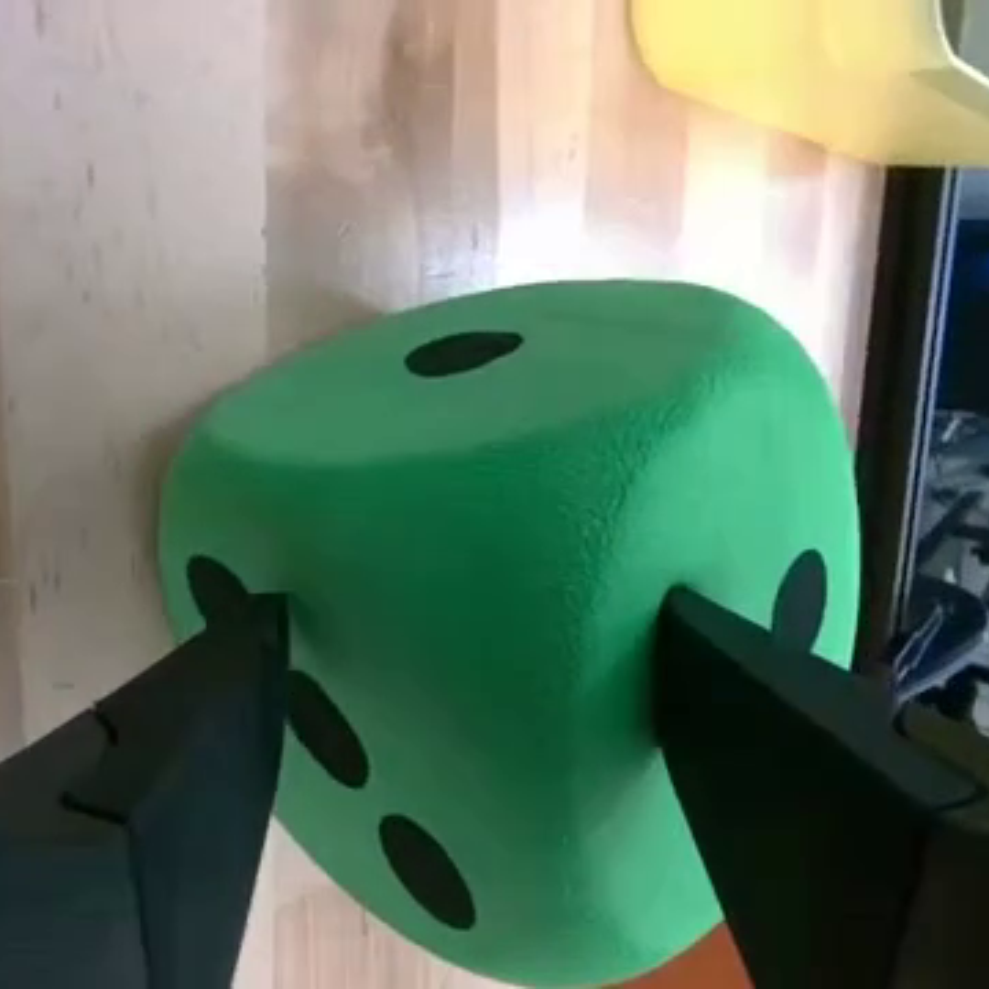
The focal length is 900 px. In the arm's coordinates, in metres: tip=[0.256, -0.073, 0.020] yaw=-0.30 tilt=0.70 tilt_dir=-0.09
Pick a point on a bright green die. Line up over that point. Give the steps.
Bright green die: at (528, 594)
Going straight down, the gripper lands at: (488, 643)
Offset right in the picture ≈ -0.011 m (measured parallel to the ground, though from here the point appears right of the landing spot)
Offset up in the picture ≈ 0.012 m
Picture right, in the arm's axes = (cos(yaw), sin(yaw)) = (cos(-0.30), sin(-0.30)) = (0.955, -0.296)
Picture up, in the arm's axes = (-sin(yaw), cos(yaw)) = (0.296, 0.955)
Move = offset right × picture right + offset up × picture up = -0.011 × (0.955, -0.296) + 0.012 × (0.296, 0.955) = (-0.007, 0.015) m
Target = tip + move = (0.256, -0.073) + (-0.007, 0.015) = (0.249, -0.058) m
Distance to move = √((-0.007)² + 0.015²) = 0.017 m
Lined up to begin with (within 0.02 m)? 0.017 < 0.02, so yes
